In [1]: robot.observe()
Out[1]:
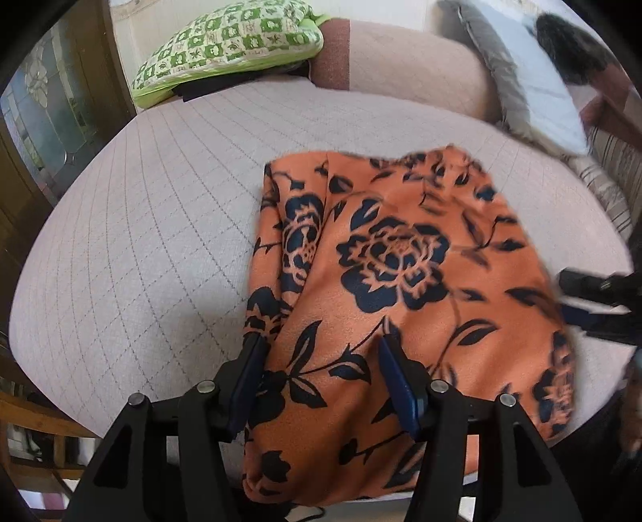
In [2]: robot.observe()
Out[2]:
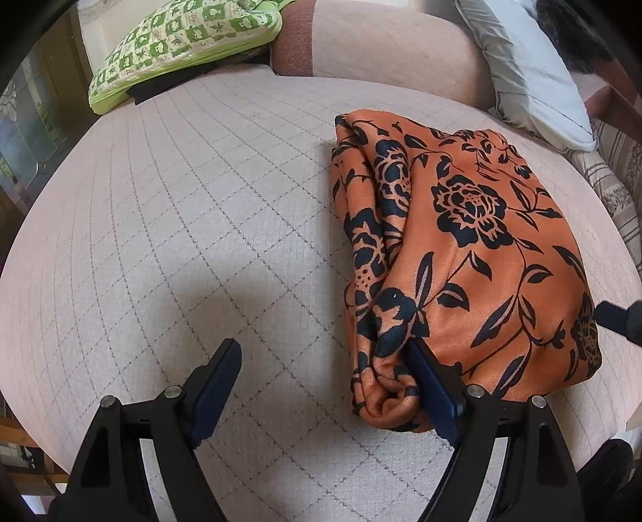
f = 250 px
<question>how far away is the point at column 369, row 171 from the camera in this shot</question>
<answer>roughly 0.155 m</answer>
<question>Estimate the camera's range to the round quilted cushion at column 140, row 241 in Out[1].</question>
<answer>roughly 0.237 m</answer>
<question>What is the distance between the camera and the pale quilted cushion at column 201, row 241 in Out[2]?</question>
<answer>roughly 0.195 m</answer>
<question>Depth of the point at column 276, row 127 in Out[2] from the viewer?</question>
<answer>roughly 0.297 m</answer>
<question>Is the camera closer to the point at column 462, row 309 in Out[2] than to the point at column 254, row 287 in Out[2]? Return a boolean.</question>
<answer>true</answer>
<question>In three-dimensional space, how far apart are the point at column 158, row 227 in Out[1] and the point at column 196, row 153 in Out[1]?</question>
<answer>roughly 0.155 m</answer>
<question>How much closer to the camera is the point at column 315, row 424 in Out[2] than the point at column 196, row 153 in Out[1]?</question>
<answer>0.195 m</answer>
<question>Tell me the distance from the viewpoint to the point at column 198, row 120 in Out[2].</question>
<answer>roughly 0.315 m</answer>
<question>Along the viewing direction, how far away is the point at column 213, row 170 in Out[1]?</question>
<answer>roughly 0.297 m</answer>
